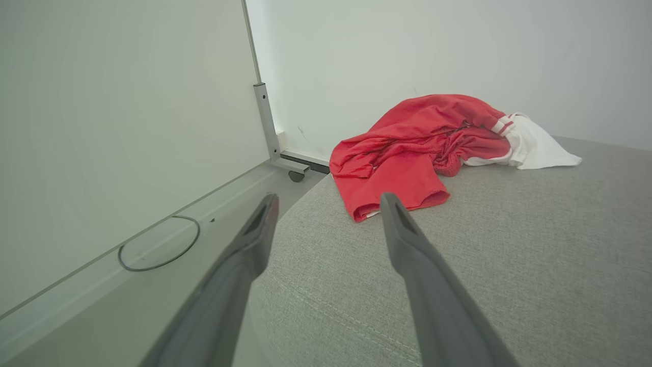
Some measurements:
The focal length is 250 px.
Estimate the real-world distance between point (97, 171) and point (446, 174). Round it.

74 centimeters

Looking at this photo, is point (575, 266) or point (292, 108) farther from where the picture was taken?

point (292, 108)

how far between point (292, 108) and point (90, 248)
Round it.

77 centimeters

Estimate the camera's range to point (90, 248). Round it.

58 centimeters

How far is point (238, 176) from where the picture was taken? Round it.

91 centimeters

